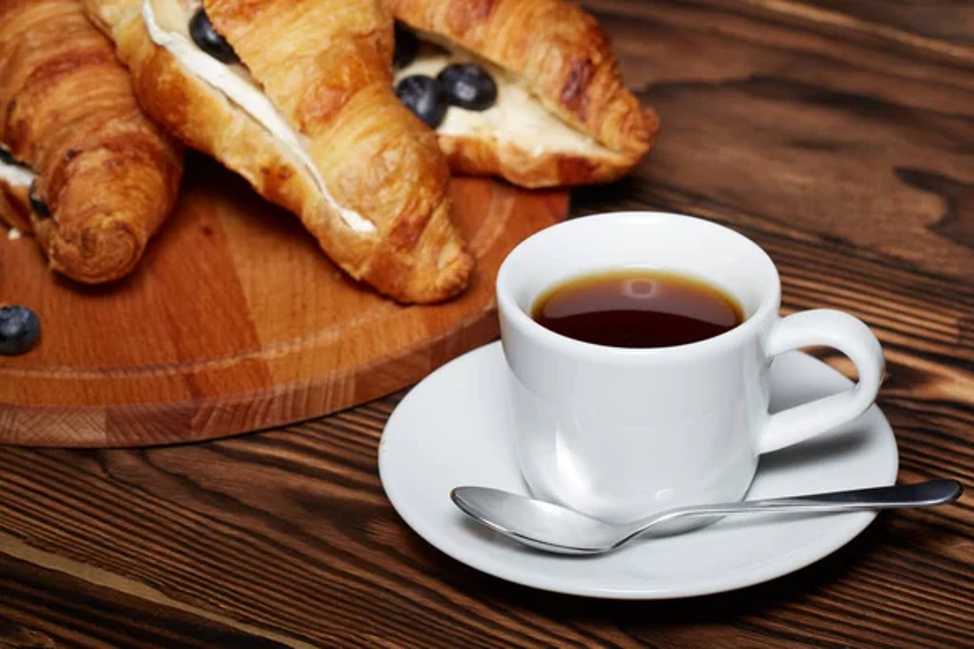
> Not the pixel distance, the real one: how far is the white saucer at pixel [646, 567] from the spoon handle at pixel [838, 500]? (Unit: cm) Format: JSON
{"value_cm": 4.6}
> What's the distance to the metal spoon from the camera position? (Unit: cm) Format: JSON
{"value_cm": 47.6}
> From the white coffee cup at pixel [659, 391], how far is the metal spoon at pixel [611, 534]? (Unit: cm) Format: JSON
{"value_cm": 3.5}
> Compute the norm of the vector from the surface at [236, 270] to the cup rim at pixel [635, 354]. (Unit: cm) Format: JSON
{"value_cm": 20.5}
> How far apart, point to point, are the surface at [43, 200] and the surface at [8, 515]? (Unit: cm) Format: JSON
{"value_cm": 13.3}
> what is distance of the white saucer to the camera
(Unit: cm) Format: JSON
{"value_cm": 47.0}
